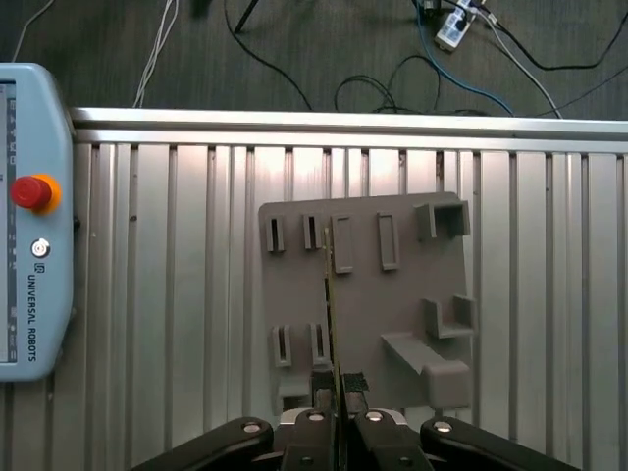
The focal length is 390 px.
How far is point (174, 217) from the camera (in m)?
0.40
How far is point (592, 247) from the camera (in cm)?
41.2
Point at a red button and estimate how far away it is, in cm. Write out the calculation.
Position in the image: (31, 193)
Endpoints: (29, 208), (33, 176)
Span in pixels = sqrt((33 - 29)^2 + (208 - 176)^2) = 32 px
True span: about 2.8 cm
Distance from the camera = focal length * true span / span in pixels = 390 * 2.8 / 32 = 34.1 cm
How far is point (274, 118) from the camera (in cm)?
40.3
